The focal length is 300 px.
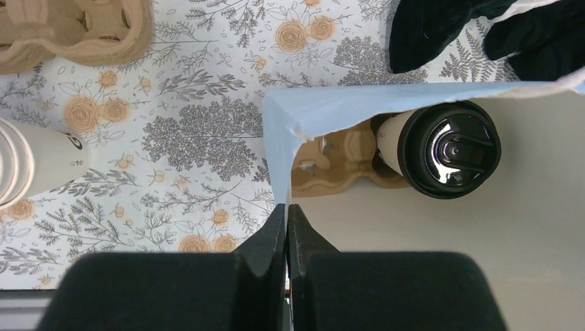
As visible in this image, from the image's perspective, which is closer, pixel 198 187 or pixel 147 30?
pixel 147 30

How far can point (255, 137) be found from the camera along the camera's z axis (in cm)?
38.4

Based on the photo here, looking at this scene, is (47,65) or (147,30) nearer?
(147,30)

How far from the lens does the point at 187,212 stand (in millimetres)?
386

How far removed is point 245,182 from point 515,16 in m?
0.40

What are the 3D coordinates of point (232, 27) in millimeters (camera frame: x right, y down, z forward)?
(-78, -177, 371)

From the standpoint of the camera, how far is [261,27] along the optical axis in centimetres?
37.3

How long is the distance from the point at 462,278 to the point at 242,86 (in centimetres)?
37.4

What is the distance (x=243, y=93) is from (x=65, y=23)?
19.7 cm

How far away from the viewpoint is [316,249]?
0.284 ft

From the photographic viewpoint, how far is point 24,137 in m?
0.26

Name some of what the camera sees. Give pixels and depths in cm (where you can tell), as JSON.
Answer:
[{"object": "brown cardboard carrier", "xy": [338, 162]}, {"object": "light blue paper bag", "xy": [331, 110]}, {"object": "takeout coffee cup", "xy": [448, 148]}, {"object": "spare cardboard carrier", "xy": [68, 27], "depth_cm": 31.0}]

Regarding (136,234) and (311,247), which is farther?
(136,234)

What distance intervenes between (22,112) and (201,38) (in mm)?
237

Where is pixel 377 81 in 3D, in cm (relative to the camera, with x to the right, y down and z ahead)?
(11.0, -11.6, 39.0)

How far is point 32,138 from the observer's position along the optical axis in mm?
271

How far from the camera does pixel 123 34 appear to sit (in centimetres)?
33.2

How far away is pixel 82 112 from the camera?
366 millimetres
